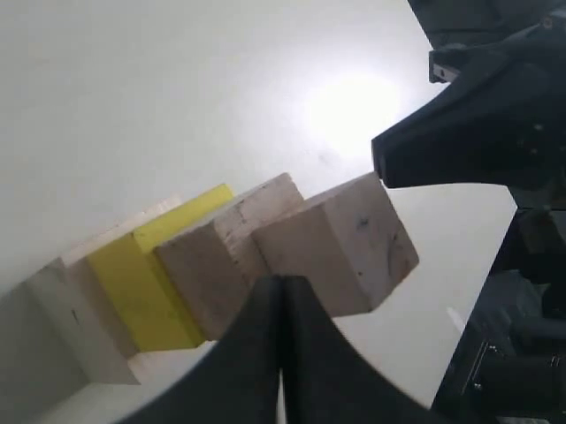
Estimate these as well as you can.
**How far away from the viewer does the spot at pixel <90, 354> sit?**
26.3 cm, roughly.

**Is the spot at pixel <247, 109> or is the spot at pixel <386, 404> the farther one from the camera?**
The spot at pixel <247, 109> is farther.

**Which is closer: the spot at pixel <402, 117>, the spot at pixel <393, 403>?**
That's the spot at pixel <393, 403>.

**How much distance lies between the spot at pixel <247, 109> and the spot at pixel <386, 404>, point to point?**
About 42.1 cm, straight-line.

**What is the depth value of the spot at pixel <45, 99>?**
Approximately 32.9 cm.

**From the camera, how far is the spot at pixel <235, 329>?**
Its depth is about 8.6 cm.

